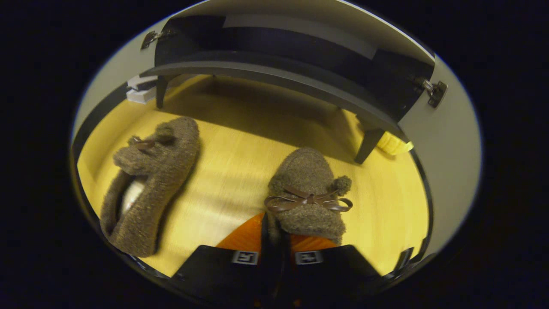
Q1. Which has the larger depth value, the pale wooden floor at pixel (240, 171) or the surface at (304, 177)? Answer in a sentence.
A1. Comparing the surface at (304, 177) and the pale wooden floor at pixel (240, 171), the more distant object is the pale wooden floor at pixel (240, 171).

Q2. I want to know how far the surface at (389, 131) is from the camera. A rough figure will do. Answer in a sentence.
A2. In camera coordinates, the surface at (389, 131) has a depth of 0.15 m.

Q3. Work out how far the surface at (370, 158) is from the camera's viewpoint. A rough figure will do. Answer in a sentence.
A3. Along the camera's viewing axis, the surface at (370, 158) is 0.28 m out.

